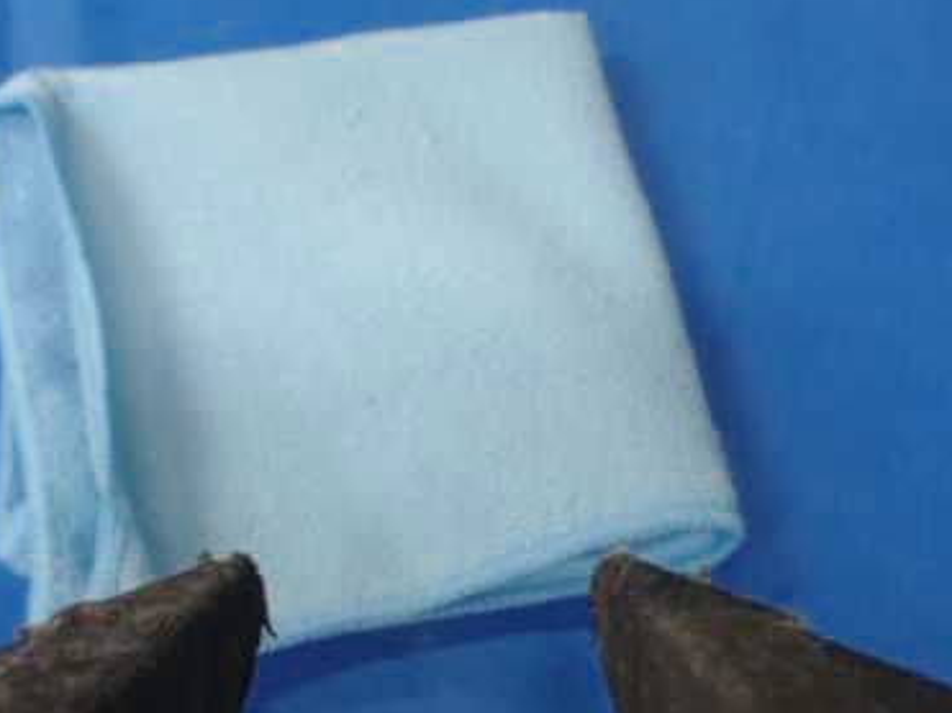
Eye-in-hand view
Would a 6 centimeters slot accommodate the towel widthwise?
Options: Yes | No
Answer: No
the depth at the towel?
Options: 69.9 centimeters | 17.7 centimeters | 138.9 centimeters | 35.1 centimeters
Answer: 35.1 centimeters
